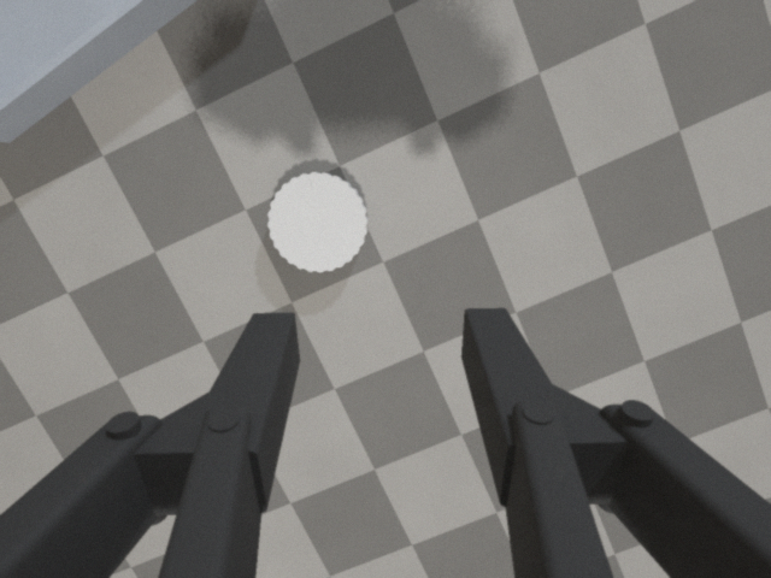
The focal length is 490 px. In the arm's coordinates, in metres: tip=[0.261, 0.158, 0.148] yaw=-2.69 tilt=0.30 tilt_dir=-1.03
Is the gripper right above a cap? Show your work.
Cap: at (318, 222)
Spot straight below the gripper: (385, 267)
Error right in the image ≈ -0.027 m
Error up in the image ≈ 0.021 m
Image right, in the arm's axes = (cos(yaw), sin(yaw)) = (cos(-2.69), sin(-2.69)) = (-0.900, -0.436)
Image up, in the arm's axes = (-sin(yaw), cos(yaw)) = (0.436, -0.900)
Move = error right · image right + error up · image up = -0.027 · (-0.900, -0.436) + 0.021 · (0.436, -0.900) = (0.033, -0.007) m
Target = tip + move = (0.261, 0.158) + (0.033, -0.007) = (0.294, 0.151) m
Distance to move = √(0.033² + (-0.007)²) = 0.034 m
Lined up (within 0.02 m)? 0.034 ≥ 0.02, so no
